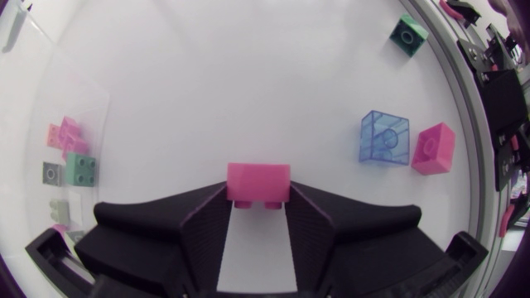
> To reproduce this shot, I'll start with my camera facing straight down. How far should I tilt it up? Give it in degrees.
Approx. 10°
